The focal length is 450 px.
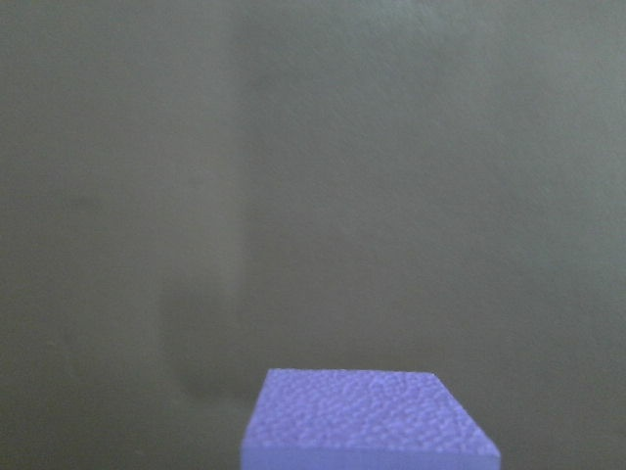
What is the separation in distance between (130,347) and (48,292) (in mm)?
39

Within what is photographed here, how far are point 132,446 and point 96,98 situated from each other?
138mm

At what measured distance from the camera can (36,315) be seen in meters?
0.179

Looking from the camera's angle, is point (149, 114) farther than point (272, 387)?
Yes

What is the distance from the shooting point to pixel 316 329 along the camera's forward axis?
0.176 m

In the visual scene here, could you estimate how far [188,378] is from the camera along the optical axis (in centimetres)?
17.7

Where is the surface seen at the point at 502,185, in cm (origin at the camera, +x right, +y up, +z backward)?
(7.3, 1.8, -17.4)

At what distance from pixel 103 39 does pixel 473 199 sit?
159mm

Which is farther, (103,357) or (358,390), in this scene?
(103,357)

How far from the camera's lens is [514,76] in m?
0.175

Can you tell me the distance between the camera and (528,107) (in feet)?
0.572

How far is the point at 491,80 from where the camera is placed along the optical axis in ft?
0.574

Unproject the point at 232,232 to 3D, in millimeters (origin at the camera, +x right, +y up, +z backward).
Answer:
(-32, 0, -177)

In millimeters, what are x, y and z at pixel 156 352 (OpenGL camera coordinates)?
(-62, -47, -178)

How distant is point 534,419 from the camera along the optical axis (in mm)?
173

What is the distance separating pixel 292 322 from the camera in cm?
17.6

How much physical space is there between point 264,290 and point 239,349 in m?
0.025

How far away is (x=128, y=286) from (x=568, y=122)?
0.183 meters

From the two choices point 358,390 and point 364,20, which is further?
point 364,20

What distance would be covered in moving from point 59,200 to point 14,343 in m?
0.060

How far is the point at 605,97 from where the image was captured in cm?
17.4
